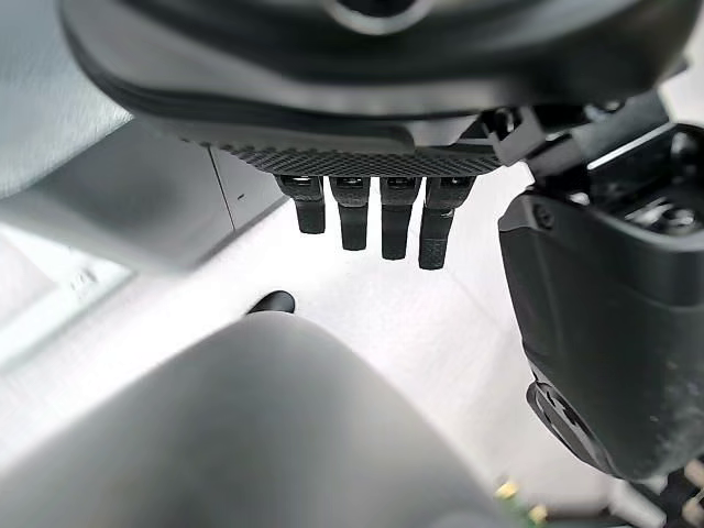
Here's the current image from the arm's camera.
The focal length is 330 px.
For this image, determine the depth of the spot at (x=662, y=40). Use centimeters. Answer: approx. 4.2 cm
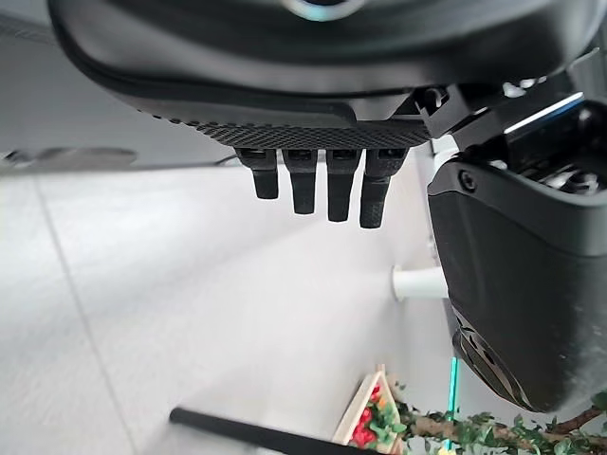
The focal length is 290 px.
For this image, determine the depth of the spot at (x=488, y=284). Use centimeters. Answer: approx. 7.1 cm
